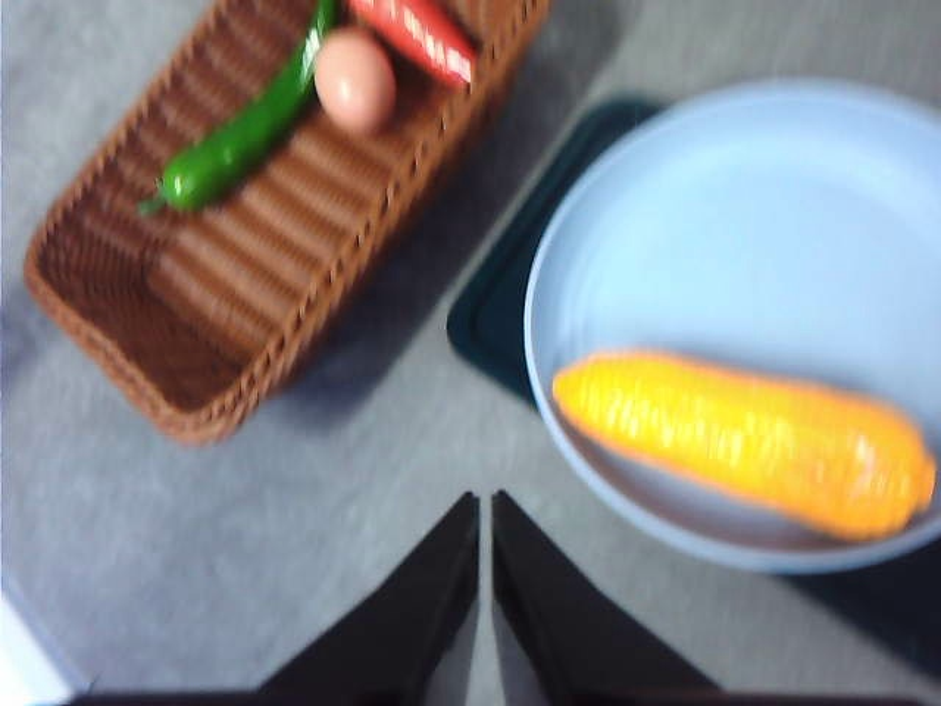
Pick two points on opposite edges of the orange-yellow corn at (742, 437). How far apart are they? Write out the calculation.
Actual size ≈ 4.5 cm
Endpoints: (725, 491), (763, 377)
Size in pixels = √((763 − 725)² + (491 − 377)²) = 120 px
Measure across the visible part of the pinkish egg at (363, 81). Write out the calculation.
Actual size ≈ 4.2 cm
Endpoints: (316, 81), (394, 81)
Size in pixels = 394 − 316 = 78 px
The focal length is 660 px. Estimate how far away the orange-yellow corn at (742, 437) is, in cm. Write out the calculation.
Depth = focal length × actual size / size in pixels = 660 × 4.5 / 120 = 24.8 cm
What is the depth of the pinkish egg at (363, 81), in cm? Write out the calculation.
Depth = focal length × actual size / size in pixels = 660 × 4.2 / 78 = 35.5 cm
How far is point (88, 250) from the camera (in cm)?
38.7
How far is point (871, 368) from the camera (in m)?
0.27
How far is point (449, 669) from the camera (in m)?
0.08
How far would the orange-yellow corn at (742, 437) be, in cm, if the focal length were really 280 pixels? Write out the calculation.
Depth = focal length × actual size / size in pixels = 280 × 4.5 / 120 = 10.5 cm
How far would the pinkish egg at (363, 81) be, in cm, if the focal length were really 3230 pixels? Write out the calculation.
Depth = focal length × actual size / size in pixels = 3230 × 4.2 / 78 = 173.9 cm
